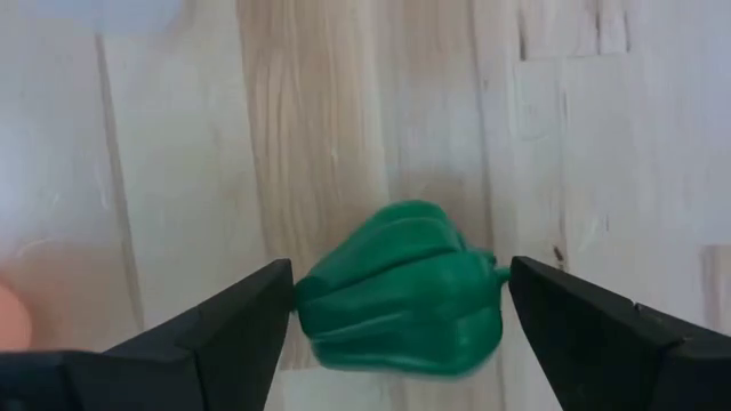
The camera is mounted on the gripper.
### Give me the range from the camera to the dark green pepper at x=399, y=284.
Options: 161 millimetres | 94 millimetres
94 millimetres

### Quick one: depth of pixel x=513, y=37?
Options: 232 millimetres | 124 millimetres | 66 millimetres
124 millimetres

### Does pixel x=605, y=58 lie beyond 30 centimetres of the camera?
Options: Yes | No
No

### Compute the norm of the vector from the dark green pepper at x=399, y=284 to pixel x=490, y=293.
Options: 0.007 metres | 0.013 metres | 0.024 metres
0.024 metres

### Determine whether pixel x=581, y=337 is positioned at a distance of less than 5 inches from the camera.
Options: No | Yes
Yes

